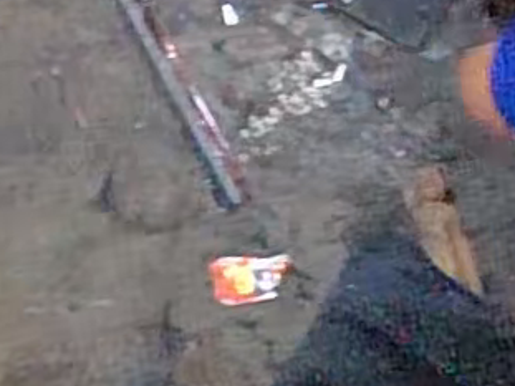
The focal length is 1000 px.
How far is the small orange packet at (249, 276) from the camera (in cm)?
138.9
